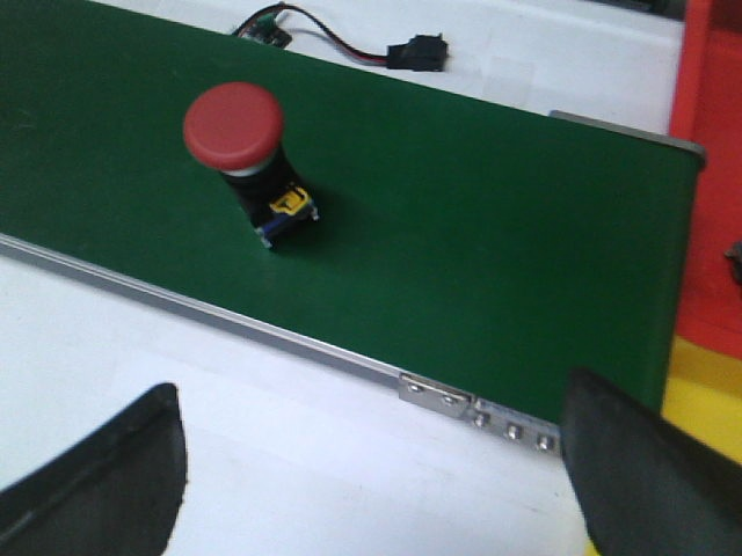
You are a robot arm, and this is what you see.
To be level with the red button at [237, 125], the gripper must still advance 12.5cm.
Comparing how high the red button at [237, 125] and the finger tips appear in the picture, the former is higher.
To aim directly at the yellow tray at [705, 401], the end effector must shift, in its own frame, down.
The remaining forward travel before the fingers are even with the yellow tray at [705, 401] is 16.4cm.
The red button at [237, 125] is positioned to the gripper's left.
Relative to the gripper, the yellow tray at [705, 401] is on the right.
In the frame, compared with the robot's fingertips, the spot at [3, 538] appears lower.
